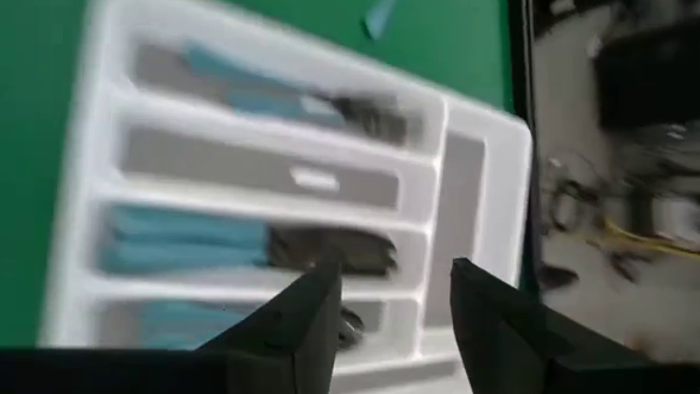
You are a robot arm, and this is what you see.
Operator: Roughly how far is the surface at 682,122 from the surface at 572,54 in the actual scene? (Unit: millimetres) Return JSON.
Robot: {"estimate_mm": 617}
Operator: Is the surface at 206,181 more remote from the camera than the surface at 682,122? Return JSON.
Robot: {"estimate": false}
Operator: How much deeper does the surface at 311,107 sit in the image than the surface at 144,295? (Unit: millimetres) Return JSON.
Robot: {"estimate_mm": 64}
Operator: How much distance lies between the surface at 410,161 and the surface at 206,181, point to point? (Unit: millimetres) Return JSON.
Robot: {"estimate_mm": 181}
Operator: Give the depth of the surface at 637,202 relative to the camera. (Unit: millimetres) Return JSON.
Robot: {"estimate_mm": 2331}
